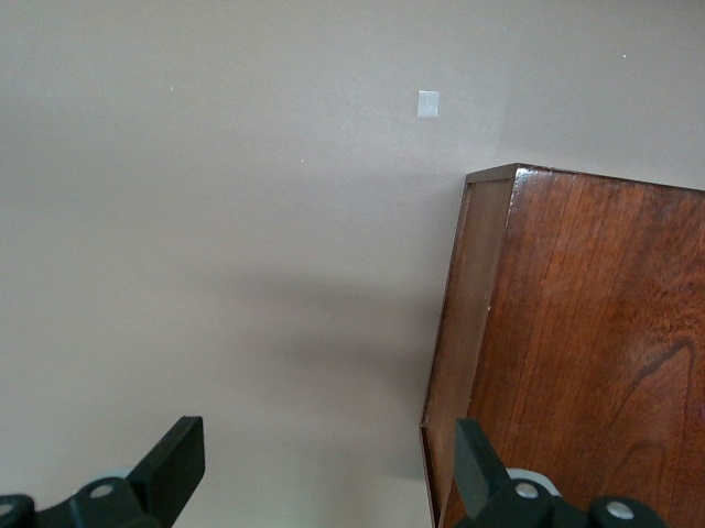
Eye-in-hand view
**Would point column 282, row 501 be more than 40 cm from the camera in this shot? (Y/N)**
Y

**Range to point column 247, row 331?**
~57.2 cm

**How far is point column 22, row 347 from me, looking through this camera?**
~59.6 cm

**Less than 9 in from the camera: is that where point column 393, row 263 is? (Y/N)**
N

